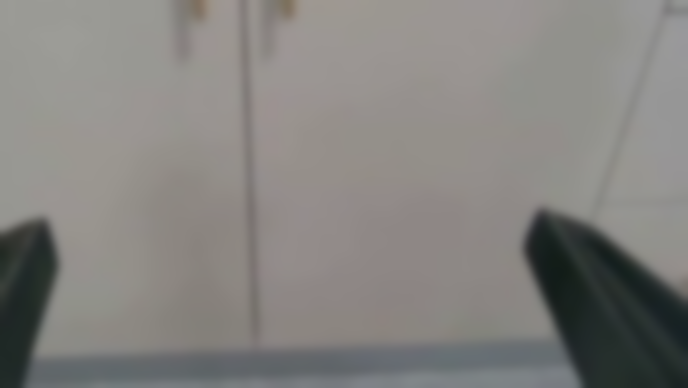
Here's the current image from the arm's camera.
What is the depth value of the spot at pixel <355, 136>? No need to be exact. About 717mm.
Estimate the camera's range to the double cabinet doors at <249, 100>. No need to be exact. About 674mm.
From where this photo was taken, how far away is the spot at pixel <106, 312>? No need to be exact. About 807mm.
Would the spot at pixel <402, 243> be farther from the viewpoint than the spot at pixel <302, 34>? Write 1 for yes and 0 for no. 1
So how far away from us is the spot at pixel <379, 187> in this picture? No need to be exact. About 758mm.
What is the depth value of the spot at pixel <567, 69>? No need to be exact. About 712mm.
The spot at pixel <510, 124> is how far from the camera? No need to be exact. About 738mm.
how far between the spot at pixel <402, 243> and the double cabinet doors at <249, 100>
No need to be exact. About 273mm.
